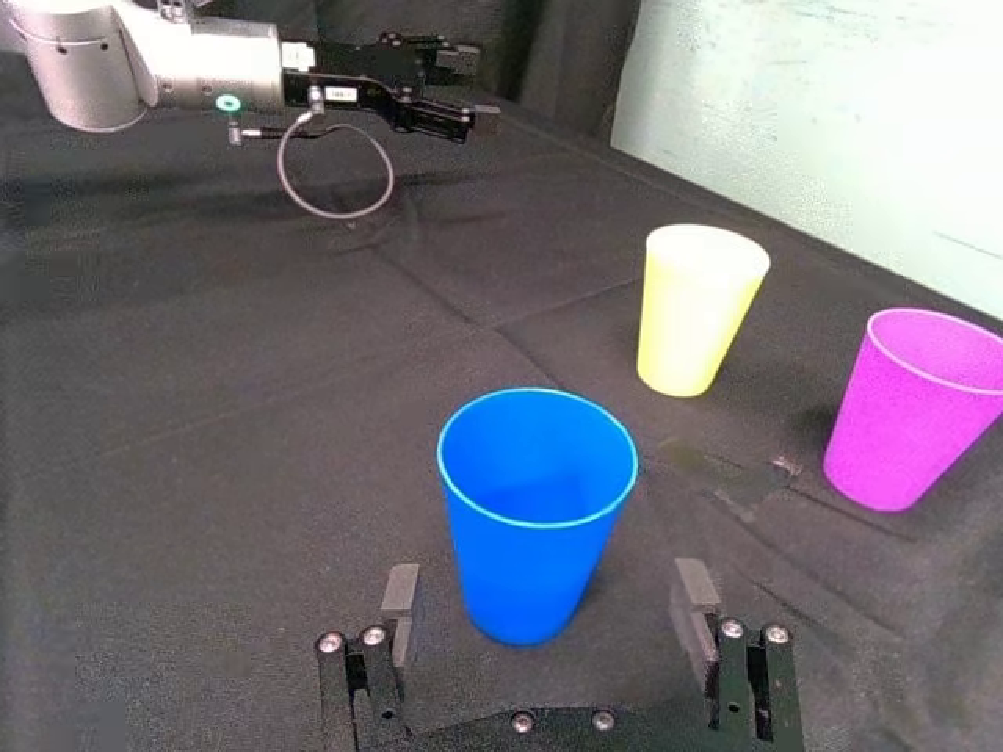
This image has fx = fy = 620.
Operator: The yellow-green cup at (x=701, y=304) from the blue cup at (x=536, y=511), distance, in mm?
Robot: 137
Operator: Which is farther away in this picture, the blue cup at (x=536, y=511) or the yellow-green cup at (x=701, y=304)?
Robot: yellow-green cup
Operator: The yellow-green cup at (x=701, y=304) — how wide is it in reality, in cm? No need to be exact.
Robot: 5
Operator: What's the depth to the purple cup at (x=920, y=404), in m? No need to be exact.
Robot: 0.25
